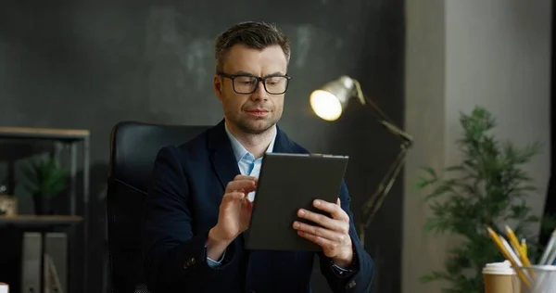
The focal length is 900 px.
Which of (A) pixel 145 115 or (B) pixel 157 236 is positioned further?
(A) pixel 145 115

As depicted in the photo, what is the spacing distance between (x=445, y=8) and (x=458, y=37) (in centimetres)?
14

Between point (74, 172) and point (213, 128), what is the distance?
199 cm

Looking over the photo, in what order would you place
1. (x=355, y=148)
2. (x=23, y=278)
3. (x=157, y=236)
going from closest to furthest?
1. (x=157, y=236)
2. (x=23, y=278)
3. (x=355, y=148)

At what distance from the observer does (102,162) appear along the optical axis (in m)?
4.03

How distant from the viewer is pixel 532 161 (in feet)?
13.2

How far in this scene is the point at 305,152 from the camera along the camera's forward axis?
210 centimetres

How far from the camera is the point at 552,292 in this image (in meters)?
1.30

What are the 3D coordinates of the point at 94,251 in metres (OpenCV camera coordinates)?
(-0.82, 0.47, 4.02)

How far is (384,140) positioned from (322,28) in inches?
24.7

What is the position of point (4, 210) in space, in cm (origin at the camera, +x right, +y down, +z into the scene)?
(-112, 26, 369)

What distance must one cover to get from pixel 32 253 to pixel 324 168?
2263 mm

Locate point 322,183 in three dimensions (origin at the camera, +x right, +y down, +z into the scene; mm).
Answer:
(82, 67, 1646)

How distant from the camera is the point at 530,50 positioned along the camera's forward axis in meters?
4.09

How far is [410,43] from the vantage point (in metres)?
4.43

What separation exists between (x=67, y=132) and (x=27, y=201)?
0.43m

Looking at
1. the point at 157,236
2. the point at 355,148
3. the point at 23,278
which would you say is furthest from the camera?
the point at 355,148

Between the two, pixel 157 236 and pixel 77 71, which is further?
pixel 77 71

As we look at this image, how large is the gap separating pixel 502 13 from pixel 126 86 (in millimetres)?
1744

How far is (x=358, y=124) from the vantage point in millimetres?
4395

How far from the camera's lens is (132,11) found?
409cm

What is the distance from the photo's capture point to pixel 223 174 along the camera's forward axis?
6.58ft
